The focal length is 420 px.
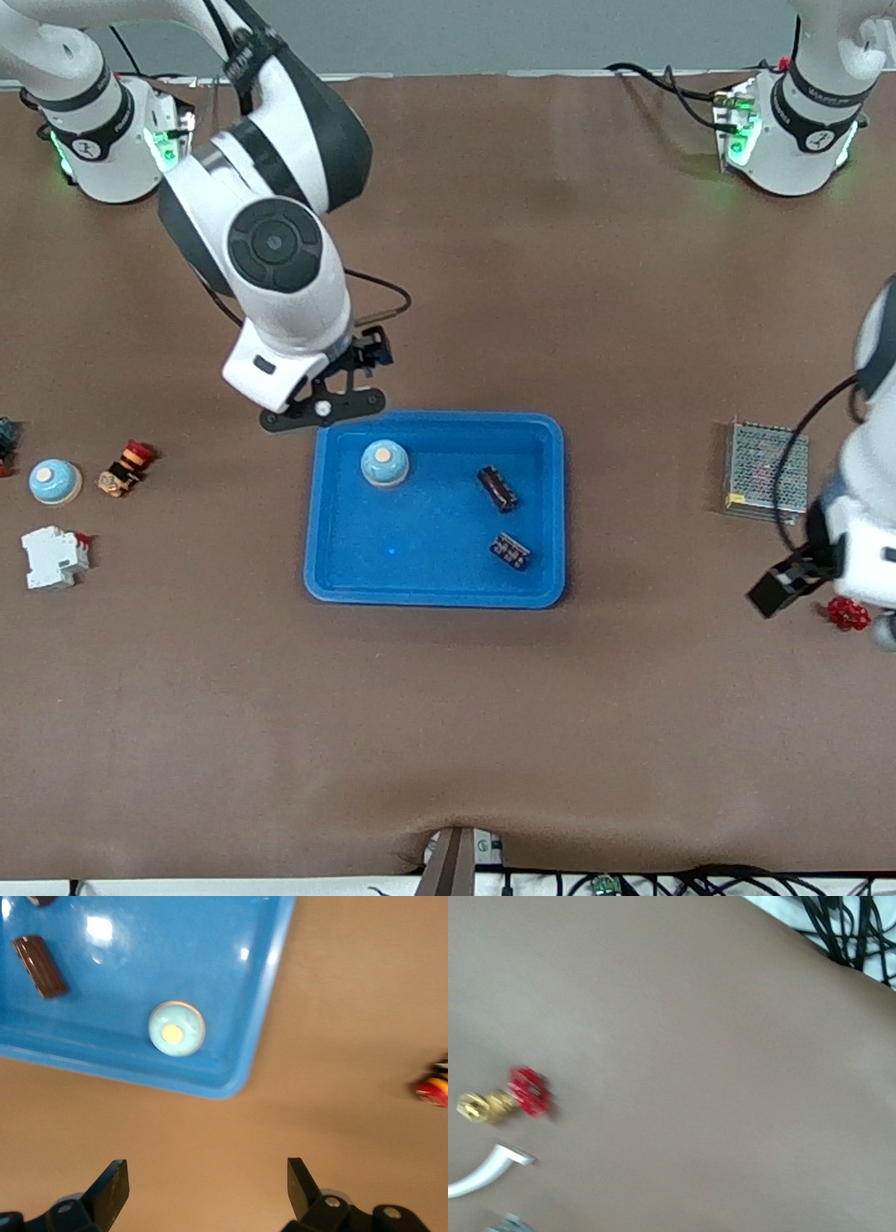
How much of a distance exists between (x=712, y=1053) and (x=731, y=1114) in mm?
68

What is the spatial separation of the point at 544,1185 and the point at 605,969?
23.7 centimetres

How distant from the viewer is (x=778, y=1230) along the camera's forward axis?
0.42m

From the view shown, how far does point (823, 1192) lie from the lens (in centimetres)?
42.8

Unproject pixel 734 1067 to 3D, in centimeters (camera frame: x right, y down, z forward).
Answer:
(6.8, 0.4, 44.3)

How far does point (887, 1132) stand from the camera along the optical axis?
0.43 m

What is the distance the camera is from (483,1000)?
1.483 feet

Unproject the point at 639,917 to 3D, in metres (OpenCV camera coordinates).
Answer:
(-0.034, -0.156, 0.461)

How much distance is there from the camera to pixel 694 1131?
17.14 inches

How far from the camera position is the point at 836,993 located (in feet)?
1.48

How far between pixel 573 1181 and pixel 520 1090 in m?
0.11

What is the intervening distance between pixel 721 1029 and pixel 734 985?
49mm

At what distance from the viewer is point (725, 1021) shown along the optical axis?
44.8 centimetres

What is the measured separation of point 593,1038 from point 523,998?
0.09m

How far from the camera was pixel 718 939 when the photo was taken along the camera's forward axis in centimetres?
45.8

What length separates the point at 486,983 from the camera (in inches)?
17.87

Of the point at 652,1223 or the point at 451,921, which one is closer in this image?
the point at 652,1223

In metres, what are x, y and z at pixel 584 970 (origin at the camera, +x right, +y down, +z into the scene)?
(-0.093, -0.098, 0.454)

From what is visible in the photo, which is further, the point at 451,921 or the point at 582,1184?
the point at 451,921

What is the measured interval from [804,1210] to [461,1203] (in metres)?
0.36

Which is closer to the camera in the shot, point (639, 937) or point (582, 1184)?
point (582, 1184)
